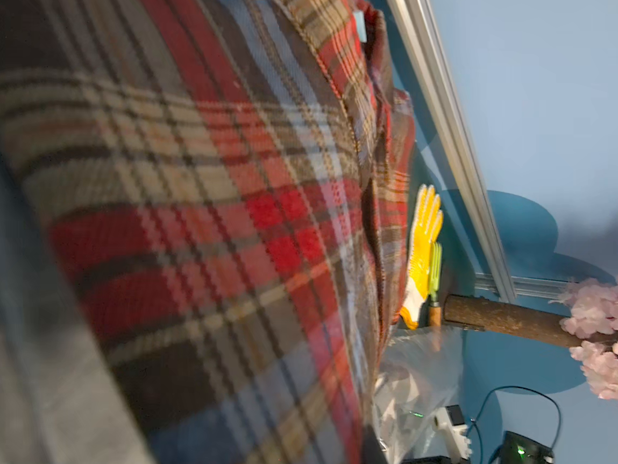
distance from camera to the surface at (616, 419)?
72.2 cm.

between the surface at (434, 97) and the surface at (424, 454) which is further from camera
The surface at (424, 454).

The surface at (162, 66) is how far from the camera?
6.7 cm.

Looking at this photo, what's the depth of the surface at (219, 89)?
7.5 cm.

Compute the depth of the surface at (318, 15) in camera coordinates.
11.8 cm.

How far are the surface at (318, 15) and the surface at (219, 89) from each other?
6.3 cm.

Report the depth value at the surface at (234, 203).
7.0 cm.

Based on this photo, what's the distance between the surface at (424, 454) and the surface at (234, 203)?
64.7 cm.

